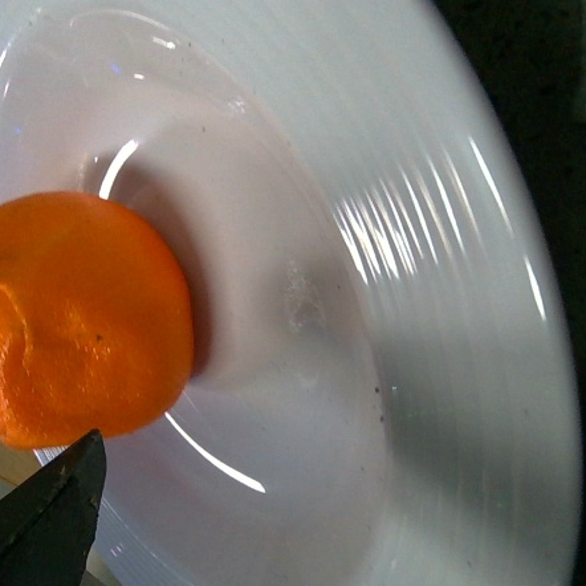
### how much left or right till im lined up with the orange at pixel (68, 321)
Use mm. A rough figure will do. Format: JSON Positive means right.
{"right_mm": -54}

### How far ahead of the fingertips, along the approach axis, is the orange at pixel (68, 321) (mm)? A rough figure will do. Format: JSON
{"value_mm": 30}

